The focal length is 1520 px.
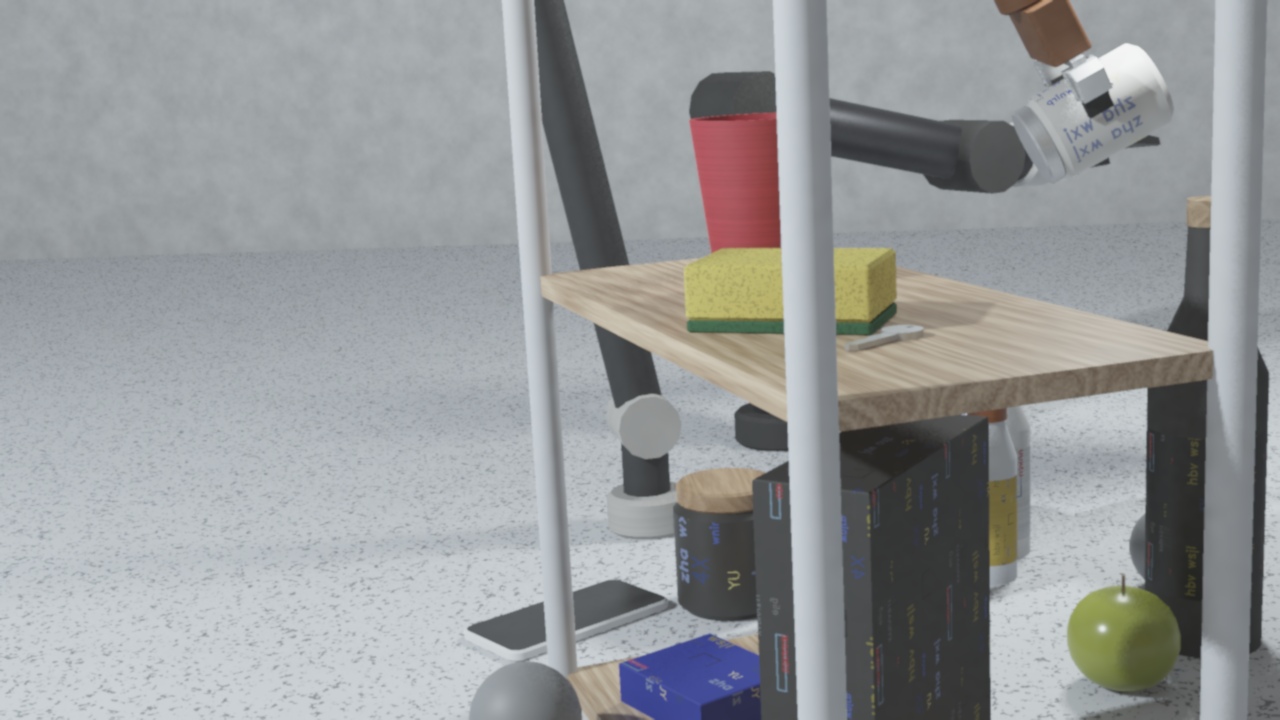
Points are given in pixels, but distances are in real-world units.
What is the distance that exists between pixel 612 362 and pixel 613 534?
0.510ft

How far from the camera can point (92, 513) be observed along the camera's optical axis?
4.881 ft

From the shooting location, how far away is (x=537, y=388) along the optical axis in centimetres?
97.1

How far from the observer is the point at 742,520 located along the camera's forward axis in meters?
1.10

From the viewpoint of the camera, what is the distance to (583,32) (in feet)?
10.87

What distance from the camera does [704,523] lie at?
110.3 centimetres

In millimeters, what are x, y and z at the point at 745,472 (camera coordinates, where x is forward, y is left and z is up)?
(1152, -80, -85)

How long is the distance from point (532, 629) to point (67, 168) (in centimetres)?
285.9

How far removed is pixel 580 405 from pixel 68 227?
222.8 centimetres

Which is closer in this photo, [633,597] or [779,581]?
[779,581]

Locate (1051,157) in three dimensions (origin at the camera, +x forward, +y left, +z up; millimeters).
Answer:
(1336, -361, 178)

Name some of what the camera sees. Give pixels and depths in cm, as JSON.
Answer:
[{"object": "jar", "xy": [716, 544], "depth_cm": 110.3}, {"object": "phone", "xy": [590, 616], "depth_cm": 112.2}]

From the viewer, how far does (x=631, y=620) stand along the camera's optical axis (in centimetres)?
112.7

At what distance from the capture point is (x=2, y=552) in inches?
54.32

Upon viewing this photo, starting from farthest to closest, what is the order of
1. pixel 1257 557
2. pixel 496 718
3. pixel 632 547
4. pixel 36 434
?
pixel 36 434
pixel 632 547
pixel 1257 557
pixel 496 718

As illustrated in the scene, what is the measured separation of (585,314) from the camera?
86.9 cm

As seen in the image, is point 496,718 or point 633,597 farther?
point 633,597

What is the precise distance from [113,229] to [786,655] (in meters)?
3.18
